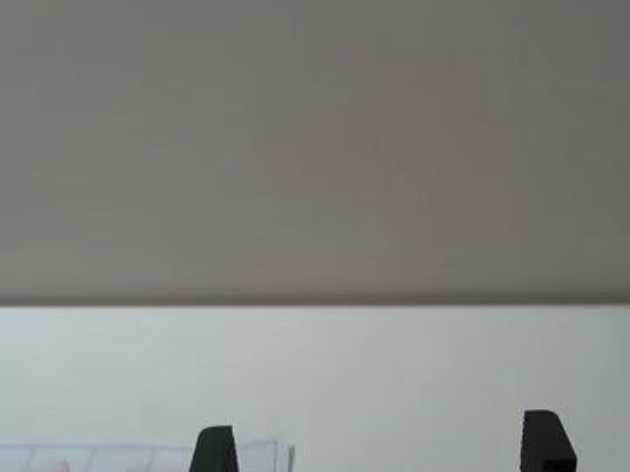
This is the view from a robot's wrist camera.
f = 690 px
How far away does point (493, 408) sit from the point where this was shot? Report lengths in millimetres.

332mm

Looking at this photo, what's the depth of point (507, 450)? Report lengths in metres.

0.314m

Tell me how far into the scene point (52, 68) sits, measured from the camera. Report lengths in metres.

0.371m

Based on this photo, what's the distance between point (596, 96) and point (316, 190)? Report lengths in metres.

0.151m

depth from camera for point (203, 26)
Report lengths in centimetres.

33.9cm

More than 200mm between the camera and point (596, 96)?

yes

